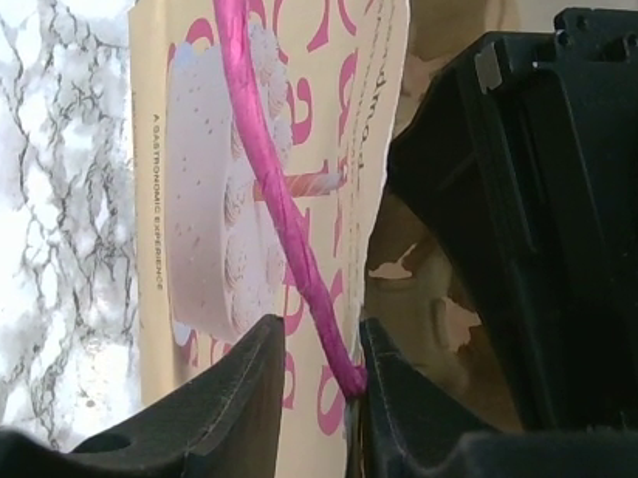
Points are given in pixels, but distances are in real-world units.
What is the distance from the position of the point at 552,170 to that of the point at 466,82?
3.0 centimetres

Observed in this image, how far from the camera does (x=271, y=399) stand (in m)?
0.124

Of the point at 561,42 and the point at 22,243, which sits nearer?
the point at 561,42

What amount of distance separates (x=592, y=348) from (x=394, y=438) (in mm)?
58

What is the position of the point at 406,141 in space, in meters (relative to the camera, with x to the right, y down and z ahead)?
(0.026, -0.029, 0.182)

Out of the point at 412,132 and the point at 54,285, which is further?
the point at 54,285

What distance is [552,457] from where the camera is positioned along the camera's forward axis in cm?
3.3

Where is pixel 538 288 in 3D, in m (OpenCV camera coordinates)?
(0.045, 0.010, 0.123)

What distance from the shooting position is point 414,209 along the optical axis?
18.5 centimetres

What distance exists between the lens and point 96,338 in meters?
0.347

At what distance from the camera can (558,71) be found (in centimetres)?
11.1

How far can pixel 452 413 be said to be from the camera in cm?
8.5

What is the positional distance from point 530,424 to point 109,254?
0.908 ft

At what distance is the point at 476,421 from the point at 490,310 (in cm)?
7.2

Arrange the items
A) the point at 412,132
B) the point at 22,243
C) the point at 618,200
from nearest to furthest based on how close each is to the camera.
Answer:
the point at 618,200
the point at 412,132
the point at 22,243

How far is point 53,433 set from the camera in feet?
1.114

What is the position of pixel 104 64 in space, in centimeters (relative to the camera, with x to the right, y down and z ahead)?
(-12.2, -10.0, 35.3)

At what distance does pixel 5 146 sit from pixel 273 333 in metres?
0.273

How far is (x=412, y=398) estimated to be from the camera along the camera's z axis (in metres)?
0.091

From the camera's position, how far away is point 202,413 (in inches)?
3.40

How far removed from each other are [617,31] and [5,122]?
319 mm

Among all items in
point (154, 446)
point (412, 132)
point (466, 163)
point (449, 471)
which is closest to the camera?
point (449, 471)

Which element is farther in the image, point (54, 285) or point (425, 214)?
point (54, 285)
